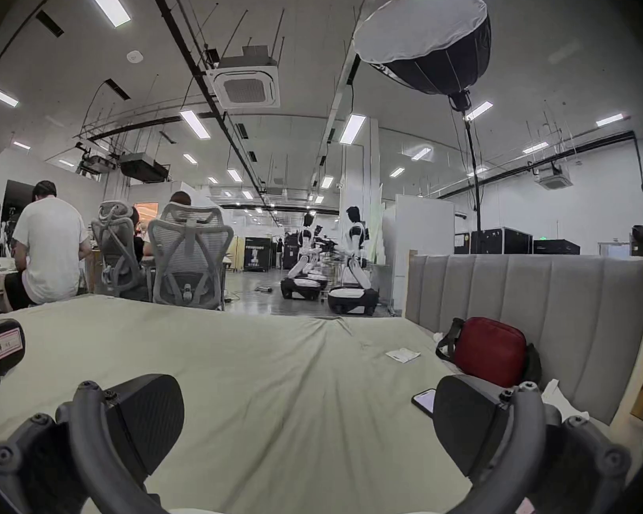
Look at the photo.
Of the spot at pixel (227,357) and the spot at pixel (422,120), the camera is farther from the spot at pixel (422,120).
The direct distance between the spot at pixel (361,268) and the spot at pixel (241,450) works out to 3.0 meters.
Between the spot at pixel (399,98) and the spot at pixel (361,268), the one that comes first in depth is the spot at pixel (361,268).
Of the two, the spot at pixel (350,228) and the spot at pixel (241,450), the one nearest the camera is the spot at pixel (241,450).
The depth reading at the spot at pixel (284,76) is 3.9 meters.
